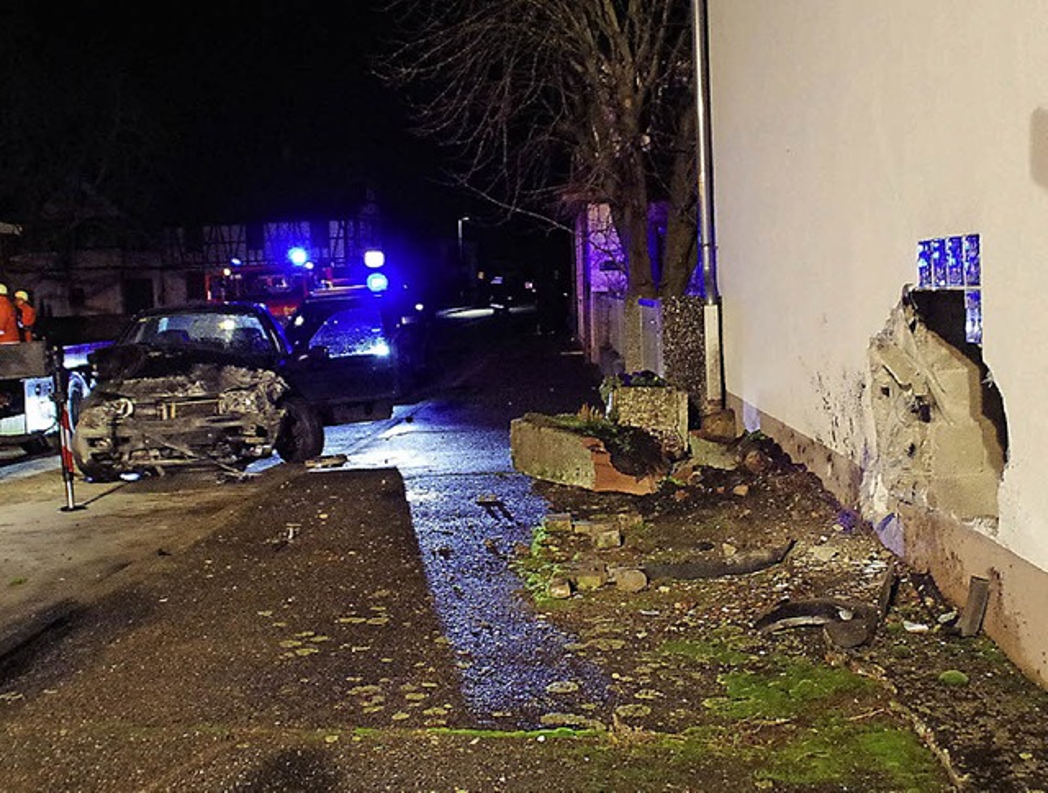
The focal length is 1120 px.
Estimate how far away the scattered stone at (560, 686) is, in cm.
521.1
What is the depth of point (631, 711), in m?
4.863
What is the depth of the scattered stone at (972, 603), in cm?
509.8
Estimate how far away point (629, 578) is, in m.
6.668
